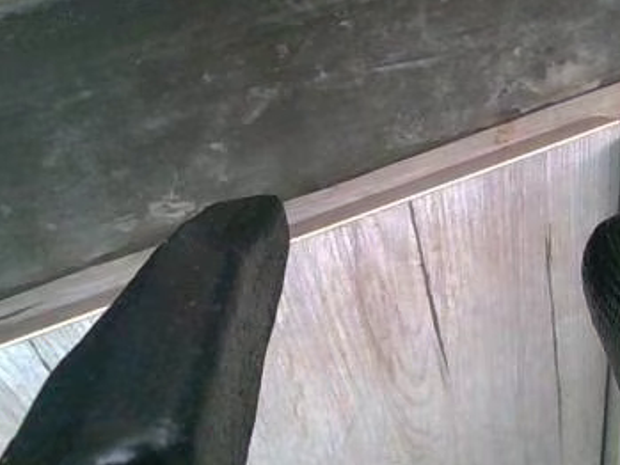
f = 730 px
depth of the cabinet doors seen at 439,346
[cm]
26.5 centimetres
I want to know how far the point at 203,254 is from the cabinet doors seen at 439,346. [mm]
198 millimetres
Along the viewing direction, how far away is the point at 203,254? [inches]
3.2 inches
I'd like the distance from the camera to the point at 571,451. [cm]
34.6 centimetres
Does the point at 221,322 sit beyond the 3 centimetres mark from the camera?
yes
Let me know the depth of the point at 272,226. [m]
0.095 metres
